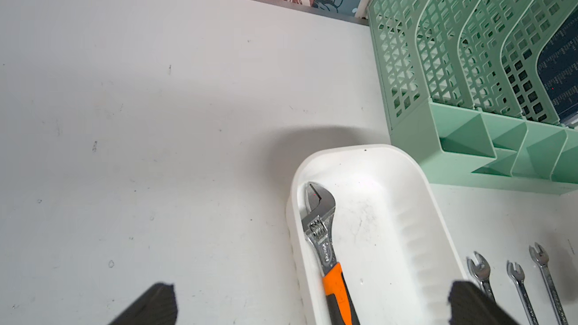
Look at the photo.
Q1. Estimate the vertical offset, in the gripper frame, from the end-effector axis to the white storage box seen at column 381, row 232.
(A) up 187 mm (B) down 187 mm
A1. B

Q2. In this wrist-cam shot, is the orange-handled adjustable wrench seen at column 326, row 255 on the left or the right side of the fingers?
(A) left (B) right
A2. B

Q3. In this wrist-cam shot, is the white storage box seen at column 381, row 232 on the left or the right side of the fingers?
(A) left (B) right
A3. B

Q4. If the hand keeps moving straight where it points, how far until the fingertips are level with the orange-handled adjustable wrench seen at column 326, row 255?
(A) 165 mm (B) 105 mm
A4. A

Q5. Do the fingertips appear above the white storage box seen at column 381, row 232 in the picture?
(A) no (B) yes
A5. A

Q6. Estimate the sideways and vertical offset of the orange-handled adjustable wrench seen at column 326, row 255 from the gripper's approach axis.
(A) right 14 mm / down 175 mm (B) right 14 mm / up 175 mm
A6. A

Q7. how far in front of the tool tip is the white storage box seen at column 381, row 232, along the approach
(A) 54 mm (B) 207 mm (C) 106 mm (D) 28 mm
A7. B

